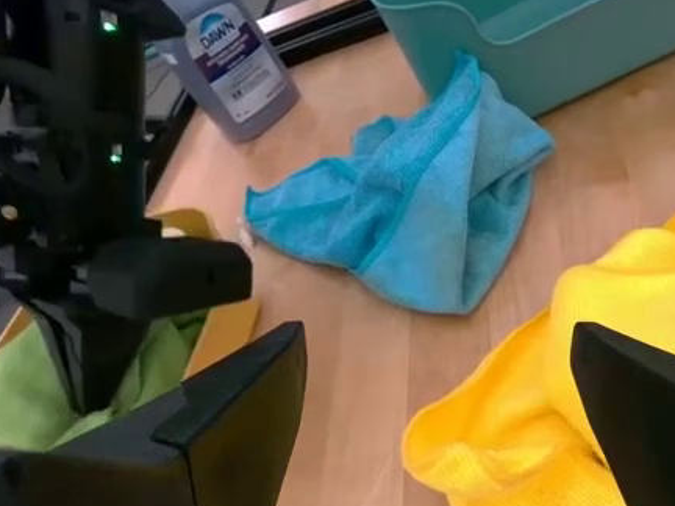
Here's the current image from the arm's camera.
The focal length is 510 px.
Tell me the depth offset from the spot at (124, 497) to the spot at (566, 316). Estimated 17.1 cm.
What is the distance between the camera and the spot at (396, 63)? Somewhere near 52.8 cm.
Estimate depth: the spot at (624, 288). About 22.1 cm.
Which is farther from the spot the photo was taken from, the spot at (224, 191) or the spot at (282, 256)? The spot at (224, 191) is the farther one.
